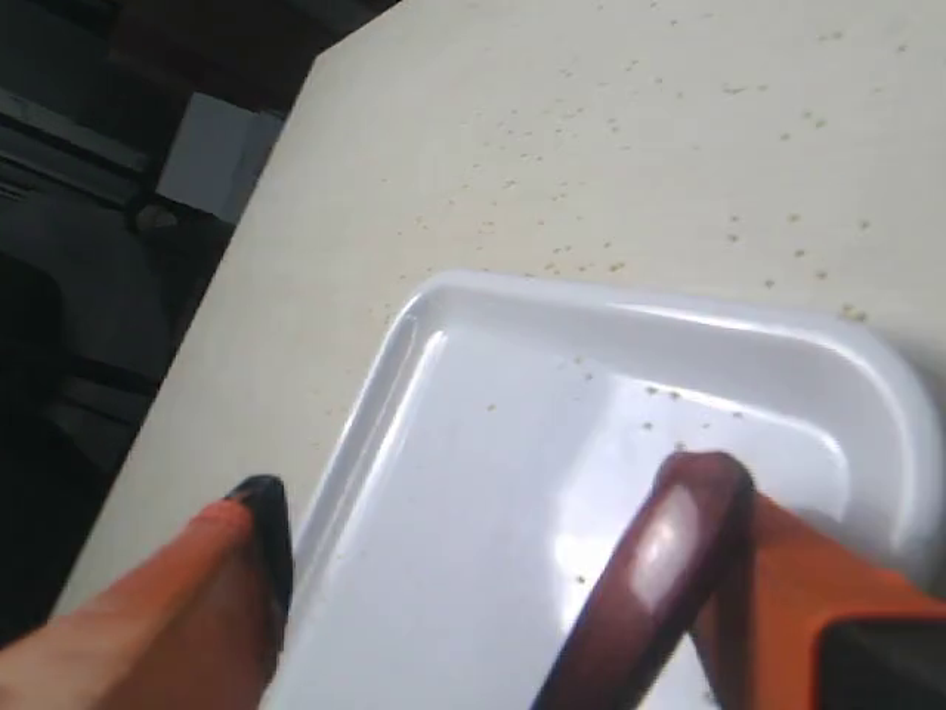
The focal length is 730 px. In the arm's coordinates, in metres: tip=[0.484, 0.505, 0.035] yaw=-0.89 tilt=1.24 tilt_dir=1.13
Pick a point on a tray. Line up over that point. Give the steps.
Tray: at (523, 406)
Going straight down, the gripper lands at: (656, 587)
Offset right in the picture ≈ -0.035 m
Offset up in the picture ≈ 0.058 m
Picture right, in the arm's axes = (cos(yaw), sin(yaw)) = (cos(-0.89), sin(-0.89)) = (0.629, -0.777)
Picture up, in the arm's axes = (-sin(yaw), cos(yaw)) = (0.777, 0.629)
Move = offset right · picture right + offset up · picture up = -0.035 · (0.629, -0.777) + 0.058 · (0.777, 0.629) = (0.023, 0.064) m
New position = tip + move = (0.484, 0.505) + (0.023, 0.064) = (0.507, 0.569) m
Distance to move = √(0.023² + 0.064²) = 0.068 m
Lined up before moving (within 0.02 m)? 0.068 ≥ 0.02, so no
